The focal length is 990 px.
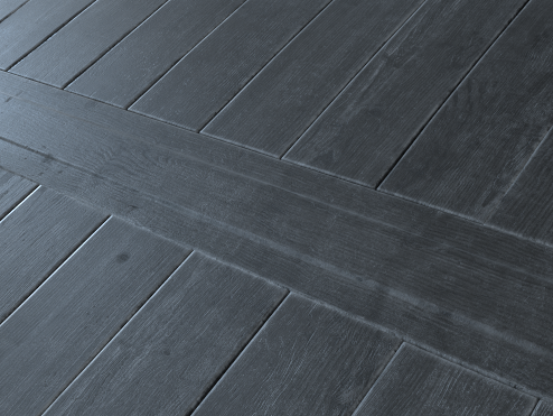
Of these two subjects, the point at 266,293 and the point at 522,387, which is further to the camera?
the point at 266,293

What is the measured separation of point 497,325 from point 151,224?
0.53 meters

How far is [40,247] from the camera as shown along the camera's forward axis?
151 cm

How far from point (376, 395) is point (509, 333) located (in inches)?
6.7

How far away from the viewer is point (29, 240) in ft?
5.00

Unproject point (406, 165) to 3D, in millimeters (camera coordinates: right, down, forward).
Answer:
(189, -63, 1451)

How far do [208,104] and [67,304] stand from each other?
17.5 inches

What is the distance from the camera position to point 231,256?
4.58 ft

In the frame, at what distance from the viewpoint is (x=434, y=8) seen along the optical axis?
173 cm

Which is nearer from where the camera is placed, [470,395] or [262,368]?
[470,395]

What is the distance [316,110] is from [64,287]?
1.59 ft

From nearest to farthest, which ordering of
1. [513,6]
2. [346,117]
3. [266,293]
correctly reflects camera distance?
[266,293]
[346,117]
[513,6]

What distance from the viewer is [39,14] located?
207 cm

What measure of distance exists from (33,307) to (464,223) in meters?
0.61

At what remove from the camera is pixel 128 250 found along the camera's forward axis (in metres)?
1.46

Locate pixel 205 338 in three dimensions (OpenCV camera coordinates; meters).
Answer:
(-0.09, 0.16, 1.30)

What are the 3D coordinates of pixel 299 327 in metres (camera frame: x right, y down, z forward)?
(0.03, 0.15, 1.28)

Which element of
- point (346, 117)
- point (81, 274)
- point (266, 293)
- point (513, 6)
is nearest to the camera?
point (266, 293)

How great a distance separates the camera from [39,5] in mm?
2098

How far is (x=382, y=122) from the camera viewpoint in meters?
1.53

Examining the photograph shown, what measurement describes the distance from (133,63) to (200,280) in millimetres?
603

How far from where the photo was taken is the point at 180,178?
1.54 meters

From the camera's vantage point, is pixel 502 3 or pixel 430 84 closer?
pixel 430 84
